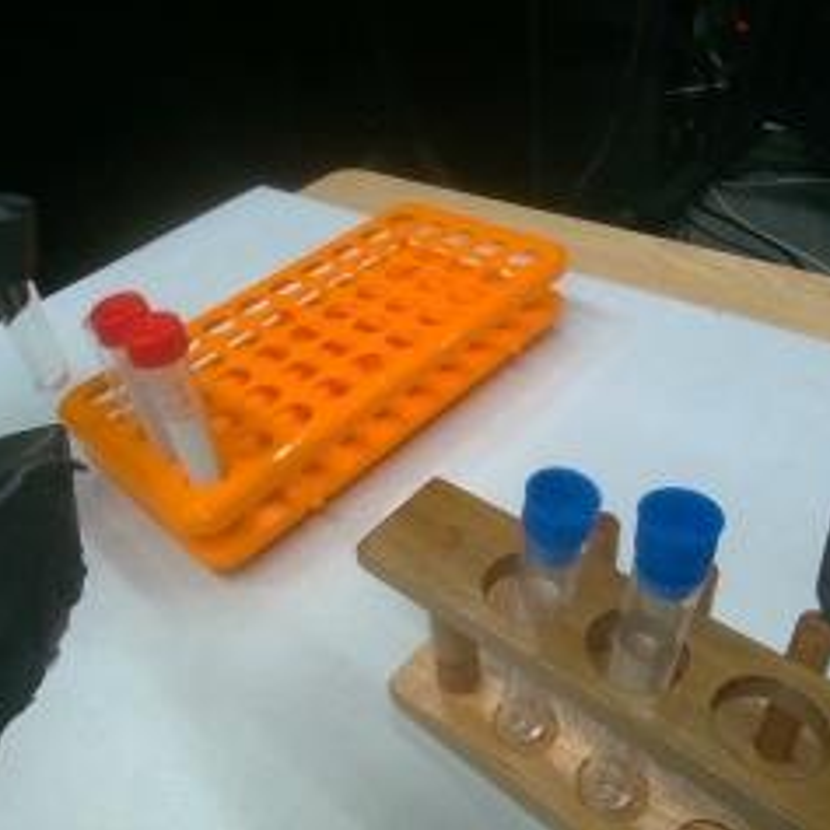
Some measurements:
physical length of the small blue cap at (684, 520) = 0.022 meters.
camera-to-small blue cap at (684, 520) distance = 0.150 meters.
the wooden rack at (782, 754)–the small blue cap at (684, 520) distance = 0.058 meters.
